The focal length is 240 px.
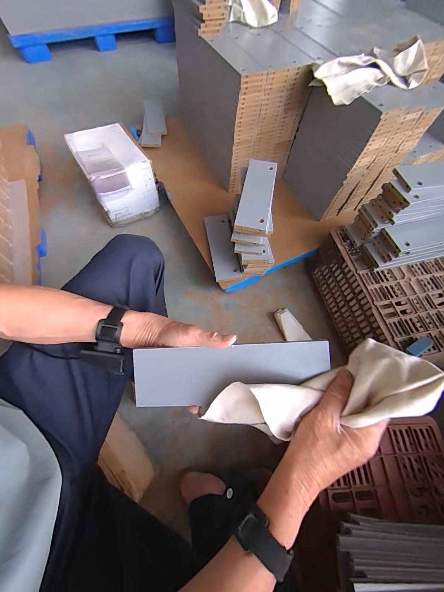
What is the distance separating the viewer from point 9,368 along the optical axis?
14.59 inches

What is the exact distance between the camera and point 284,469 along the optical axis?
10.63 inches

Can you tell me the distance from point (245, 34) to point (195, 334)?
102.0 centimetres

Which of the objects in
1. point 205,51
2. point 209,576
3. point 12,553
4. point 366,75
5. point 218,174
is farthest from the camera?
point 218,174

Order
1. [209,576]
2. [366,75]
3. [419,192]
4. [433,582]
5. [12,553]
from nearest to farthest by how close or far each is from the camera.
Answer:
[12,553]
[209,576]
[433,582]
[419,192]
[366,75]

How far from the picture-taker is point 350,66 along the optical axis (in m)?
0.643

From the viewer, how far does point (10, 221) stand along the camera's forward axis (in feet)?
2.686

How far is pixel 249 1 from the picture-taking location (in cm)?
72.3

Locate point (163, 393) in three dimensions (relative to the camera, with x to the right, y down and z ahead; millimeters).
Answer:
(-83, 139, 345)

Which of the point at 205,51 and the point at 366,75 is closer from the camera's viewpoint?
the point at 366,75

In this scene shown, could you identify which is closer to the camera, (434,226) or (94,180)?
(434,226)

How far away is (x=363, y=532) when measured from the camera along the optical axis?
39.6 cm

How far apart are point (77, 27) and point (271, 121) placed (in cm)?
161.1

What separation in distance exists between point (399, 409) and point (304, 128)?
91.3 centimetres

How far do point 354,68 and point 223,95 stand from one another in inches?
16.32

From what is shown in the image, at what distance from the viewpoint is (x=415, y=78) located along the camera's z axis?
2.121 feet

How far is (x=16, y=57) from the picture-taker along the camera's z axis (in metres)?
1.554

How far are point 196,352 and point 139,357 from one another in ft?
0.270

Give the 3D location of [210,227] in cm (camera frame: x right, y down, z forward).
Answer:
(-4.0, -24.5, 86.1)

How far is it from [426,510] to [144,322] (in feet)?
2.086

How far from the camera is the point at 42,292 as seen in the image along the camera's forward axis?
13.78 inches

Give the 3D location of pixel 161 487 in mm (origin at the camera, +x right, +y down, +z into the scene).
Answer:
(-168, 527, 668)

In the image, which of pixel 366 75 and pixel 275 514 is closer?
pixel 275 514
